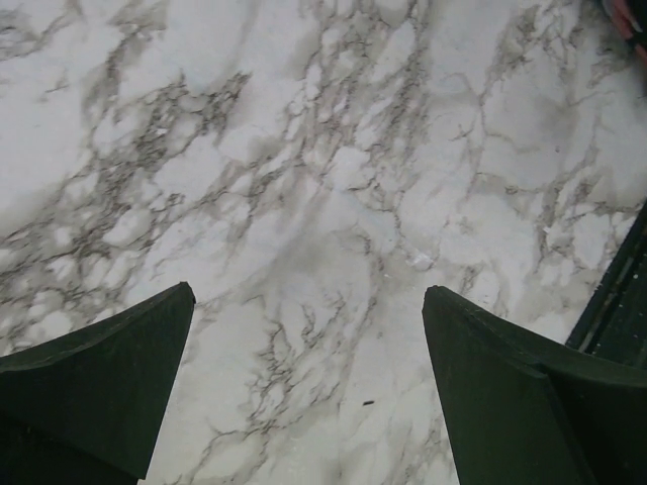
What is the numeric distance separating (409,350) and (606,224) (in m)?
0.237

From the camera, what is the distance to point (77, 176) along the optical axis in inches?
12.23

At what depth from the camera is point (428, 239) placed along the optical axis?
0.353 metres

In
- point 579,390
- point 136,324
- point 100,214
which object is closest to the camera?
point 579,390

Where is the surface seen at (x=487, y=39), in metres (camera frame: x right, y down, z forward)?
(0.161, -0.206, 0.389)

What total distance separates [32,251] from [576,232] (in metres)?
0.474

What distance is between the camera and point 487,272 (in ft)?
1.179

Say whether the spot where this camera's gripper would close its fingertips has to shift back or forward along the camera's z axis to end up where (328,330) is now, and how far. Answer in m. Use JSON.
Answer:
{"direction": "forward", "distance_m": 0.180}

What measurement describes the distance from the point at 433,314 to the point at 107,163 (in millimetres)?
293

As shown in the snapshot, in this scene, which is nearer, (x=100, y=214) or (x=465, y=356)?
(x=465, y=356)

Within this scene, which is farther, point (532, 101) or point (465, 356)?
point (532, 101)

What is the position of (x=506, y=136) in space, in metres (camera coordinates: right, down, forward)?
(0.175, -0.107, 0.380)

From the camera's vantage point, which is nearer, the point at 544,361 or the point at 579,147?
the point at 544,361

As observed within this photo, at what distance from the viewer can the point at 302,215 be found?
33.7cm

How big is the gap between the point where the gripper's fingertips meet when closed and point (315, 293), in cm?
18.3

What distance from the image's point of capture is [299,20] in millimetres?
358

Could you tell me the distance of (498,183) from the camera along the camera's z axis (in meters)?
0.372

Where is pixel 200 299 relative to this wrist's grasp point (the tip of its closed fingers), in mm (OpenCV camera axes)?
(-94, 23, 166)

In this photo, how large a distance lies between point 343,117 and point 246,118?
85 millimetres

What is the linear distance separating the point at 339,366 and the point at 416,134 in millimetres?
217

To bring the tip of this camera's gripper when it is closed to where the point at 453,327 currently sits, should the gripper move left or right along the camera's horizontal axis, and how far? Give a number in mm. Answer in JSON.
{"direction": "right", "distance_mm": 44}

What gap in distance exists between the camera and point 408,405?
0.333 m

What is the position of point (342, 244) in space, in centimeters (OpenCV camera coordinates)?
(1.4, -0.3, 34.0)

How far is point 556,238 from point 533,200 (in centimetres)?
4.3

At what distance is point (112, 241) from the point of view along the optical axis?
309mm

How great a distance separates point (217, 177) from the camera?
1.079 feet

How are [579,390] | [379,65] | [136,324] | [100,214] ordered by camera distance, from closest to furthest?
[579,390], [136,324], [100,214], [379,65]
